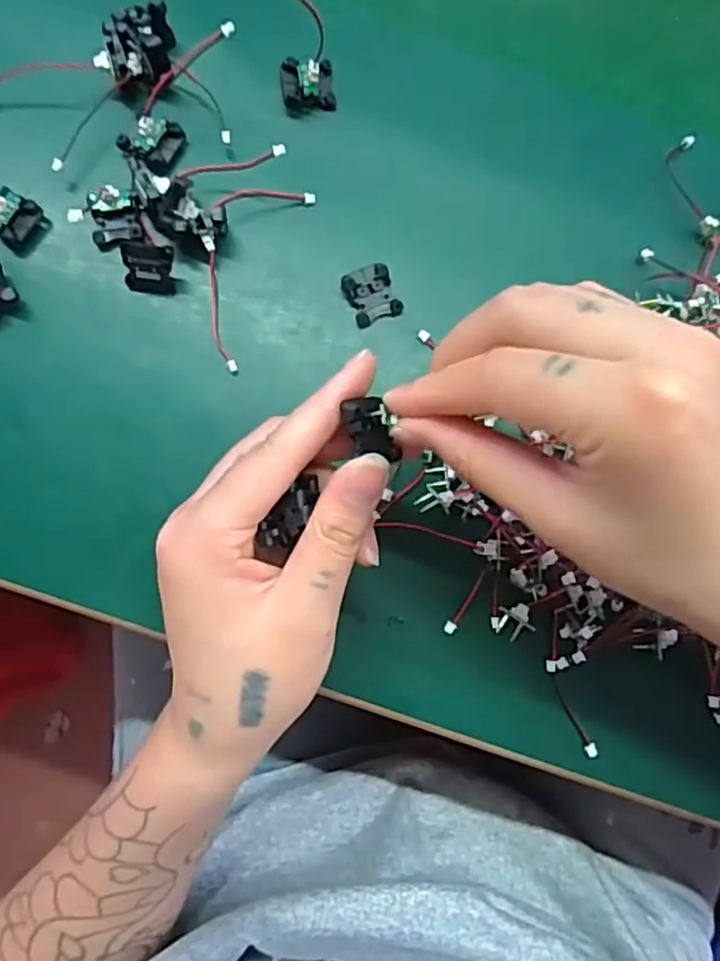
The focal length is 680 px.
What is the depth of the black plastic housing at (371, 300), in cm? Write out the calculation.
Endpoints: (360, 268), (380, 319)
True span ≈ 2.4 cm
Span in the image = √((380 - 360)² + (319 - 268)²) = 55 px
Depth = focal length × true span / span in the image = 680 × 2.4 / 55 = 29.7 cm
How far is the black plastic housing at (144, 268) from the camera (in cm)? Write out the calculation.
Endpoints: (122, 260), (173, 260)
True span ≈ 2.2 cm
Span in the image = 173 - 122 = 51 px
Depth = focal length × true span / span in the image = 680 × 2.2 / 51 = 29.3 cm
